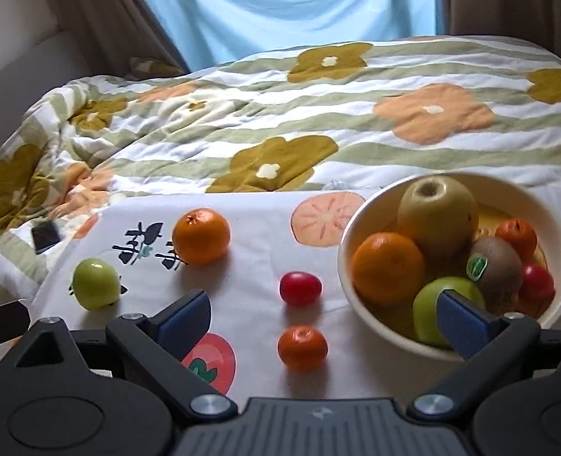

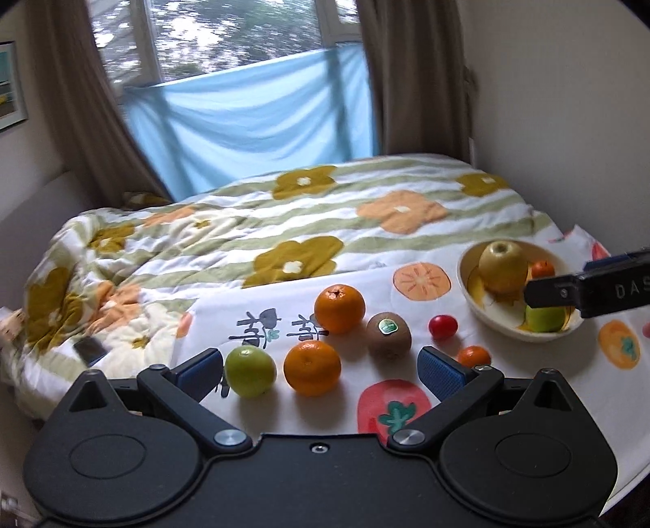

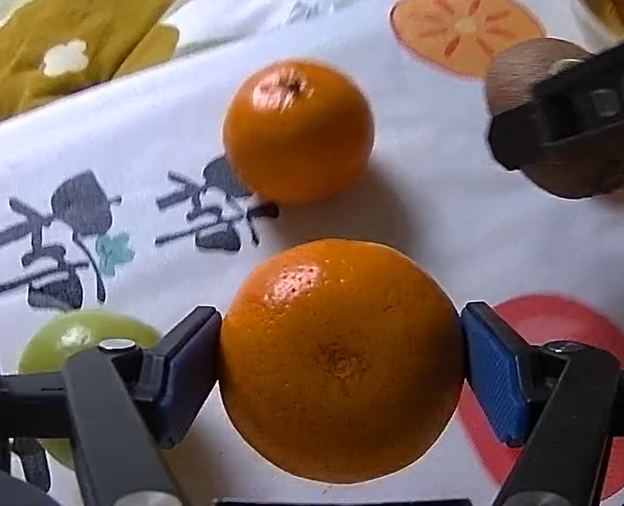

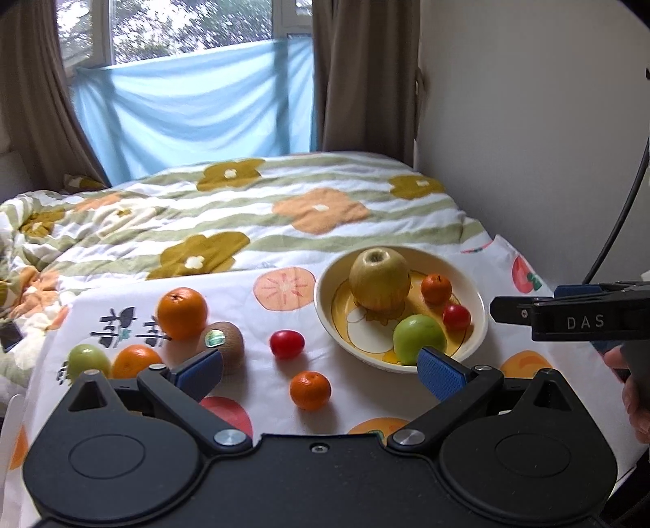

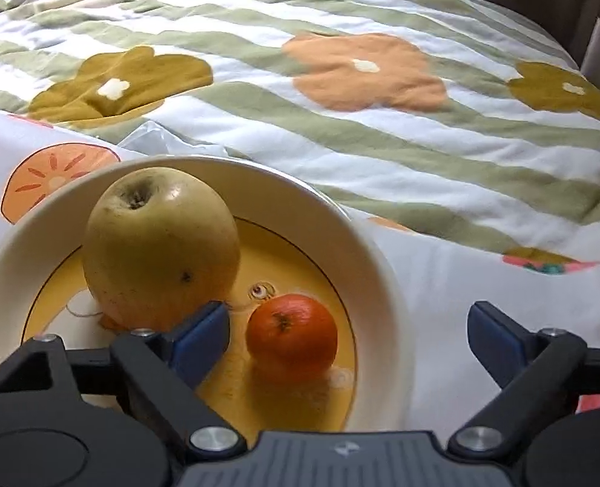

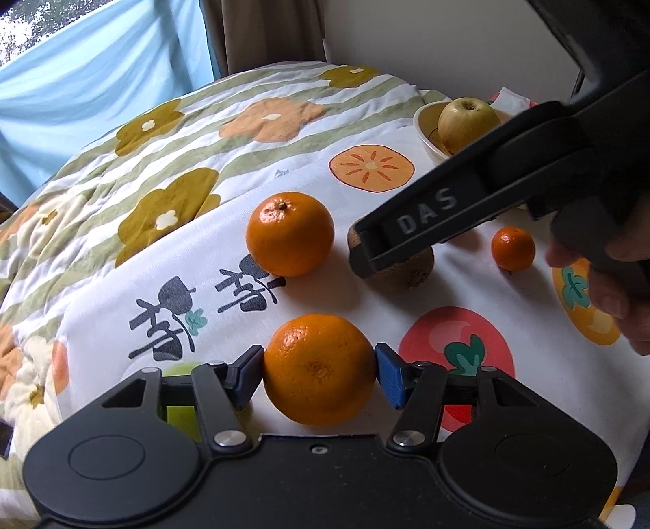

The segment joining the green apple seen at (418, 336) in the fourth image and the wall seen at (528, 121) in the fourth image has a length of 90 centimetres.
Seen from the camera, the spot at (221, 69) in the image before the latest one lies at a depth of 67 centimetres.
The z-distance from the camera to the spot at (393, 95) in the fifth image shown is 67 centimetres.
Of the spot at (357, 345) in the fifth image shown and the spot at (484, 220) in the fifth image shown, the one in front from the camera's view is the spot at (357, 345) in the fifth image shown.
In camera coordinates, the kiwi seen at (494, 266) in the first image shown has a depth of 24 centimetres.
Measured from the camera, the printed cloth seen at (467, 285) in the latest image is 20 centimetres away.
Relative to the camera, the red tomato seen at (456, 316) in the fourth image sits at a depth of 31 centimetres.
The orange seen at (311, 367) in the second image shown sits 29 centimetres from the camera.
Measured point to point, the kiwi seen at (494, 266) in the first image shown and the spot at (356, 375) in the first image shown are 13 centimetres apart.
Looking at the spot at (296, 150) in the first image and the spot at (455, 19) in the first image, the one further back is the spot at (455, 19) in the first image.
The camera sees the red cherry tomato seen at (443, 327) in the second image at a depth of 32 centimetres.
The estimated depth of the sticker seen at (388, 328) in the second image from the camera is 31 centimetres.
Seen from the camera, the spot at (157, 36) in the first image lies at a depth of 157 centimetres.
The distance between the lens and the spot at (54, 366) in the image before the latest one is 8 centimetres.
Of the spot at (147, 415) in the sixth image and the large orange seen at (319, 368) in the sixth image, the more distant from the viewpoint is the large orange seen at (319, 368) in the sixth image.
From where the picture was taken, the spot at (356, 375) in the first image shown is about 27 centimetres away.
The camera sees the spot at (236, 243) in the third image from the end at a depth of 78 centimetres.
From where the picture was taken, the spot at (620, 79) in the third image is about 11 centimetres away.
